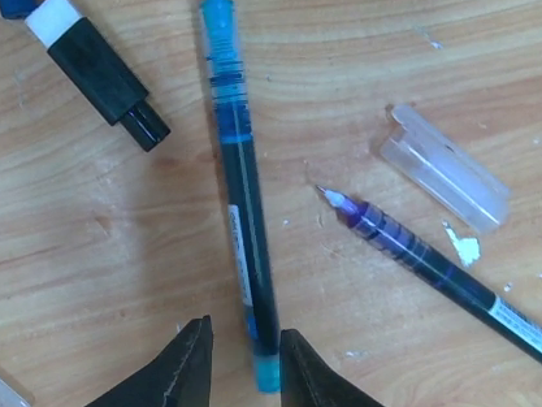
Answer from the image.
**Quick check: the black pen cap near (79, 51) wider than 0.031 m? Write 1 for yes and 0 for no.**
0

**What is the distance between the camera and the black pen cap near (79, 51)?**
4.8 in

